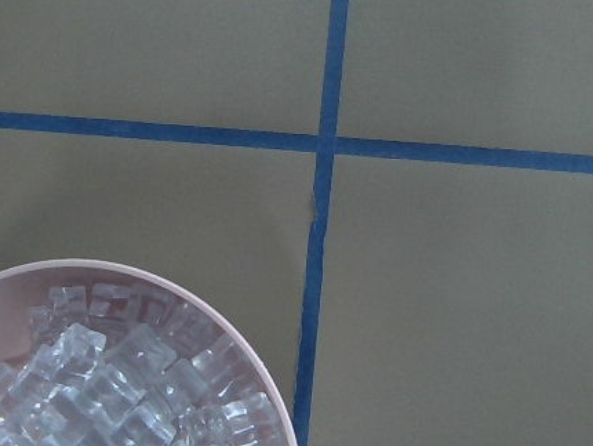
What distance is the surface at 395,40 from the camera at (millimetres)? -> 368 millimetres.
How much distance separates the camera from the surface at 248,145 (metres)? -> 0.370 metres.
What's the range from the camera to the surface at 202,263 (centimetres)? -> 37.1 centimetres.
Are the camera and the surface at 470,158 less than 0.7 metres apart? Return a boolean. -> True
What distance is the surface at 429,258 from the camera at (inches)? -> 14.5 inches.
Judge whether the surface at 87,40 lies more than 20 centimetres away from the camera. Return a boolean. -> True
